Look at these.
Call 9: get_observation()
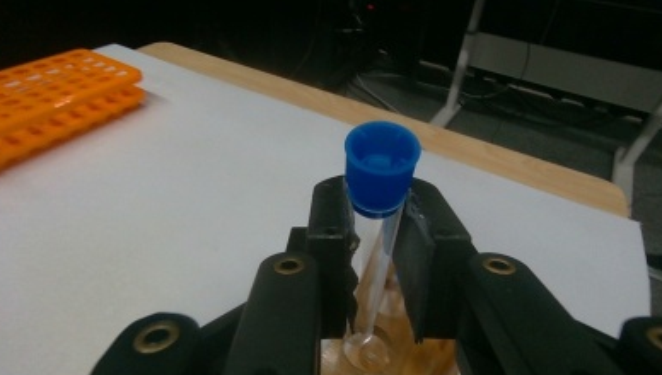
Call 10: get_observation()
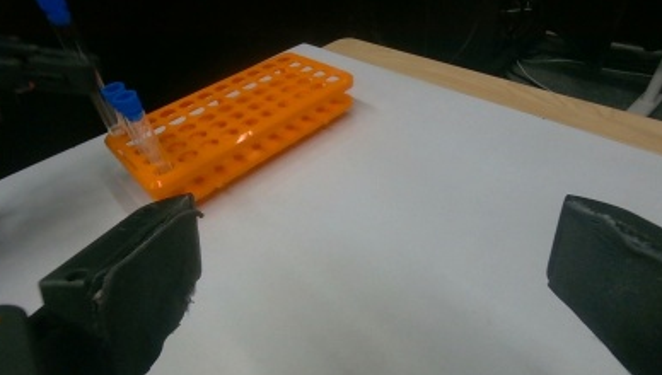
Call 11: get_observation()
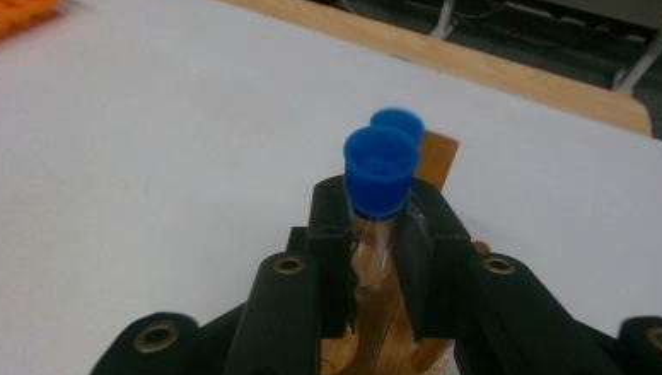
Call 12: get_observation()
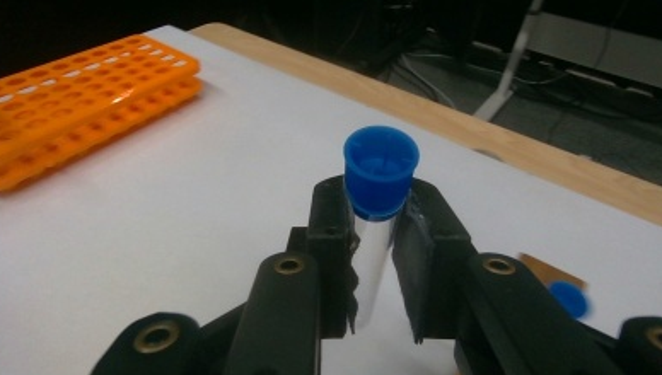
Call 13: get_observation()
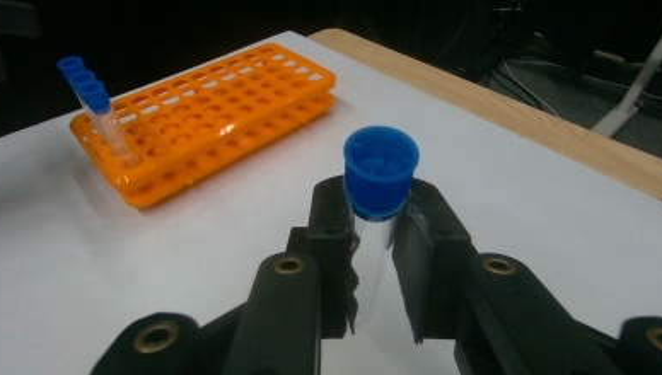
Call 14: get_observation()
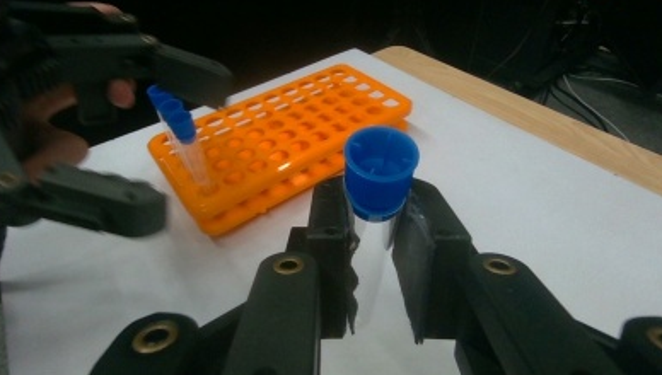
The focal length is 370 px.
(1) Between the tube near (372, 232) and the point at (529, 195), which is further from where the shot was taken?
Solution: point at (529, 195)
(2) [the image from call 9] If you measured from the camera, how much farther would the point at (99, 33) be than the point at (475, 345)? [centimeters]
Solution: 117.2
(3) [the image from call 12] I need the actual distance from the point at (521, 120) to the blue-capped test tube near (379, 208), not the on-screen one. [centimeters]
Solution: 171.3
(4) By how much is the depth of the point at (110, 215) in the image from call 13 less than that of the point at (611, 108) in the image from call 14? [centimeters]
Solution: 117.5
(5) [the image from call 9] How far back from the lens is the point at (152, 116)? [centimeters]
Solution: 47.2
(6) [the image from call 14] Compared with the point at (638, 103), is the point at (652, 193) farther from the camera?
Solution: No.
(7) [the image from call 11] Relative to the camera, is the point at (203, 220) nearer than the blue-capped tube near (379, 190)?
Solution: No.
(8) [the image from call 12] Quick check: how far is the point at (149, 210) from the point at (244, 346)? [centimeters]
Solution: 31.8
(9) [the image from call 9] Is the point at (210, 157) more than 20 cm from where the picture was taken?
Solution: Yes.
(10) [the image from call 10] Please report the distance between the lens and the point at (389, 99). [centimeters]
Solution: 45.5
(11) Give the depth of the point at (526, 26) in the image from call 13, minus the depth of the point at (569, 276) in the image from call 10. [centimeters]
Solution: 171.2
